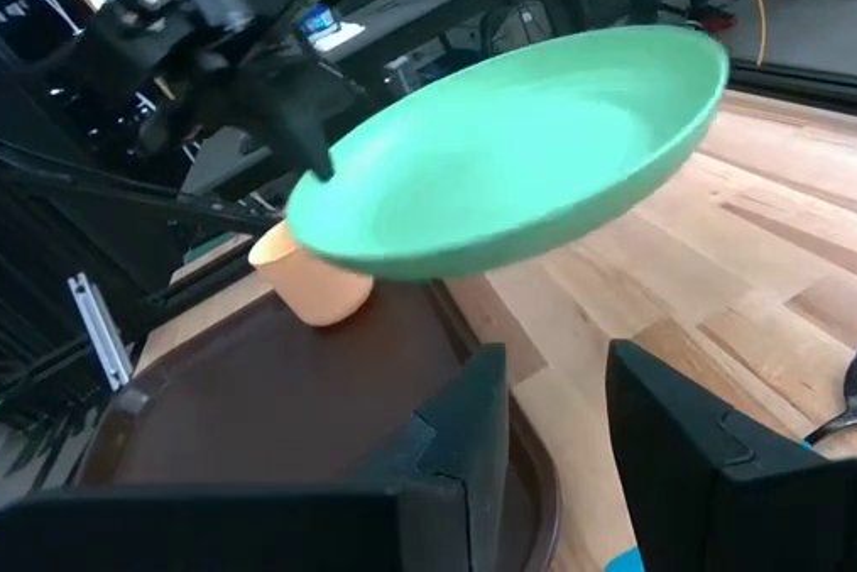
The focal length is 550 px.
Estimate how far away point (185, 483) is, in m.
0.43
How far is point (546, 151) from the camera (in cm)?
32.5
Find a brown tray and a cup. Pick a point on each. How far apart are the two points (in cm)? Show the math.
Brown tray: at (272, 383), depth ≈ 49.2 cm
Cup: at (325, 291), depth ≈ 49.9 cm
Gap in the image plane ≈ 9.4 cm
Depth gap = 49.9 - 49.2 = 0.7 cm
Distance = √(gap in the image plane² + depth gap²) = √(9.4² + 0.7²) = 9.4 cm
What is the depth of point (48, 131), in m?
2.82
